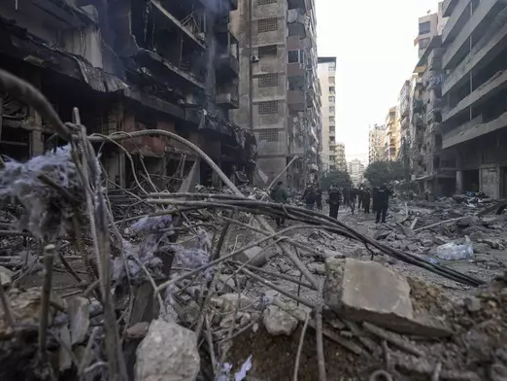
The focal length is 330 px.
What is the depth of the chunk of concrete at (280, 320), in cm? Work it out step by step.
Edge pixels: (263, 311), (294, 330)
Real size ≈ 21.2 cm
Apparent size = √((294 − 263)² + (330 − 311)²) = 36 px
Distance from the camera = focal length × real size ÷ apparent size = 330 × 21.2 ÷ 36 = 194.3 cm
